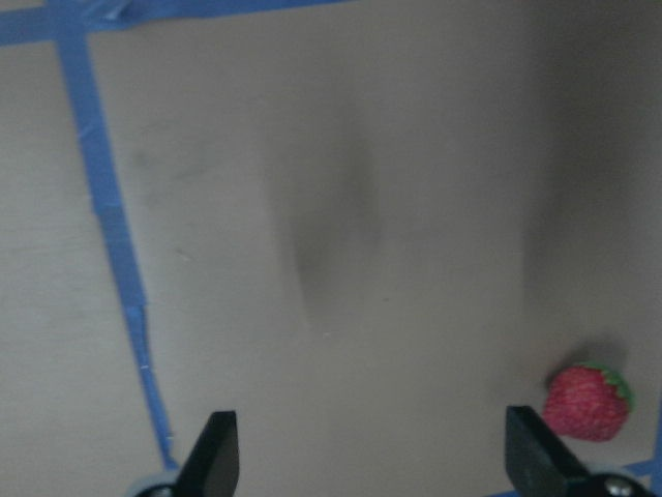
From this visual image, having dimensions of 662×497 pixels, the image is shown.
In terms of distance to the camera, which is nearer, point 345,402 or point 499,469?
point 345,402

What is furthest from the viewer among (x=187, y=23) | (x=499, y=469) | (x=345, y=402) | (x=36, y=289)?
(x=499, y=469)

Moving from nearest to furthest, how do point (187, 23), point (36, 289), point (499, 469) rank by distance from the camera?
point (187, 23)
point (36, 289)
point (499, 469)

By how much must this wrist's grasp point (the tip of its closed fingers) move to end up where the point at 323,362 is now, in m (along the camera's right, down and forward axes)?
(-0.016, -0.010, 0.045)

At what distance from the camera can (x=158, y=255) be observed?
0.182 metres

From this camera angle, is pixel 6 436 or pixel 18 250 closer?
pixel 18 250

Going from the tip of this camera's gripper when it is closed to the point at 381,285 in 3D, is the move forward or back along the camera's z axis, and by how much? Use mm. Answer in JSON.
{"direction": "forward", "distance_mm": 37}

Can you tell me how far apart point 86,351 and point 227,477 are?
9.2 centimetres

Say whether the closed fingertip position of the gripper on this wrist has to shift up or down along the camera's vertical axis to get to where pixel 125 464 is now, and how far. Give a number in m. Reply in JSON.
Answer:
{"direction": "down", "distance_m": 0.035}

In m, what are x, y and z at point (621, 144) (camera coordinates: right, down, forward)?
(0.116, -0.042, 0.192)

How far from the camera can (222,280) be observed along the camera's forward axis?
0.188 m

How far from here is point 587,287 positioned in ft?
0.694

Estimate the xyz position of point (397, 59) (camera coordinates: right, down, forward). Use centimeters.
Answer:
(2.3, -6.8, 17.1)

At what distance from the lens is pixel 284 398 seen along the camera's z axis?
0.208 metres

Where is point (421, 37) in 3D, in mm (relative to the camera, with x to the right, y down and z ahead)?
(32, -75, 170)

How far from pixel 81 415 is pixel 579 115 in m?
0.234

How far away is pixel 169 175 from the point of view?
0.173 metres

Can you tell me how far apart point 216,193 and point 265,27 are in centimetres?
6.0

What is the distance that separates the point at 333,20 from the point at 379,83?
0.026 m

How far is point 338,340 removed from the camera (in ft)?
0.666

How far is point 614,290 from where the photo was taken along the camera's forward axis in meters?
0.214

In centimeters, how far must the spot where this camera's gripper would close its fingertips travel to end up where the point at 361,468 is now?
7.9

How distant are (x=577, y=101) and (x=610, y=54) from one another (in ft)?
0.067

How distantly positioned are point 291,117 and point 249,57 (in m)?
0.024

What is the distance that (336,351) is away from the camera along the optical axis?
0.205 meters

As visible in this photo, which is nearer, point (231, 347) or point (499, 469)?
point (231, 347)

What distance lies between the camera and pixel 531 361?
0.220 meters
